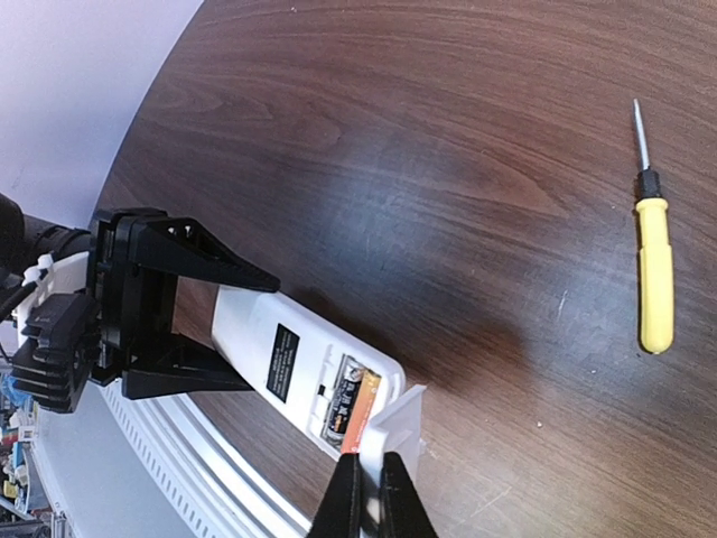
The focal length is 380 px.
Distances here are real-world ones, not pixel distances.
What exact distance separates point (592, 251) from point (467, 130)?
11.4cm

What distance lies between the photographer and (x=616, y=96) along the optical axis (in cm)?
19.4

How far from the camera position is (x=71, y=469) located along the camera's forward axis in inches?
17.74

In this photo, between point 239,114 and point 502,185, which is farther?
point 239,114

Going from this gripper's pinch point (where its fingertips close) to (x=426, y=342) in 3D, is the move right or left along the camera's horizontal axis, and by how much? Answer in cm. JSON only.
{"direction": "right", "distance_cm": 3.7}

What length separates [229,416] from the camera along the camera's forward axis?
294mm

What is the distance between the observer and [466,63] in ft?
0.82

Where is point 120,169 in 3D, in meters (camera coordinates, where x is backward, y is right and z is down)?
(-0.491, -0.376, -0.149)

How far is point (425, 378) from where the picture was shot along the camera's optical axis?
0.735 feet

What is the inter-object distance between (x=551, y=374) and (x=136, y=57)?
689mm

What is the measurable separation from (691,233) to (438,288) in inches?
6.39

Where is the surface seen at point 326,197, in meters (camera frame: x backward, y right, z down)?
(-0.284, -0.028, -0.052)

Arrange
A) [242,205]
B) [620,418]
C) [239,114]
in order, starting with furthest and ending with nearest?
[239,114], [242,205], [620,418]

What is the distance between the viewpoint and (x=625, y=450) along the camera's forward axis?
0.16 meters

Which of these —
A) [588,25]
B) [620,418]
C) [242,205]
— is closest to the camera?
[620,418]

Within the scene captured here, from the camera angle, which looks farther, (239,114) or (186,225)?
(239,114)

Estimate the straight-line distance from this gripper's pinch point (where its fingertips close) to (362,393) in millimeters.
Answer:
58

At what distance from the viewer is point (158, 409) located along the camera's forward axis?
1.120 ft

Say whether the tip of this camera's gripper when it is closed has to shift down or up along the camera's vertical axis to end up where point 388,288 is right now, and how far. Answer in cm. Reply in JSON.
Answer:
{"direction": "up", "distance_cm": 4.0}

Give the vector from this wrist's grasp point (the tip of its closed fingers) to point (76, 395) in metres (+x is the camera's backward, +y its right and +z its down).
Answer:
(-0.021, -0.113, -0.005)

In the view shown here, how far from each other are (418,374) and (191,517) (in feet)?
0.93

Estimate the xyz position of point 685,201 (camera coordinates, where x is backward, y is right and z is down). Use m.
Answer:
(-0.166, 0.189, -0.039)

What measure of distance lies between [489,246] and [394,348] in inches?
3.40

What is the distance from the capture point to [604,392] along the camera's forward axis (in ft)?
0.57

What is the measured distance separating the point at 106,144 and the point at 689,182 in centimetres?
71.7

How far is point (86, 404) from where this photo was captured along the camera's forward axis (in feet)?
1.42
